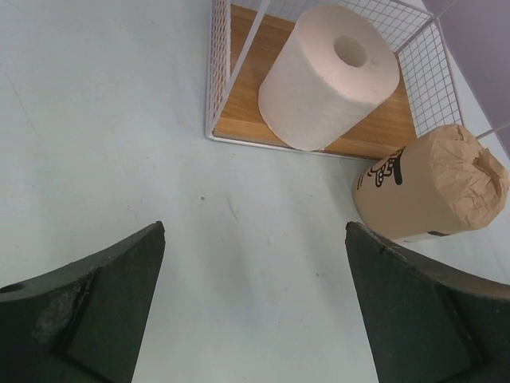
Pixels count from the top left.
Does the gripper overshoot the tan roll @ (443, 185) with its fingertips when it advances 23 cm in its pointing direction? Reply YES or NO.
YES.
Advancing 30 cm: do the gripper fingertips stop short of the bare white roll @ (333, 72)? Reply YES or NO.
NO.
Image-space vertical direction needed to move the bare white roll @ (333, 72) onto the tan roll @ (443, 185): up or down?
Down.
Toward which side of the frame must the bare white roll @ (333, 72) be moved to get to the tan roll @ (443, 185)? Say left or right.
Right.
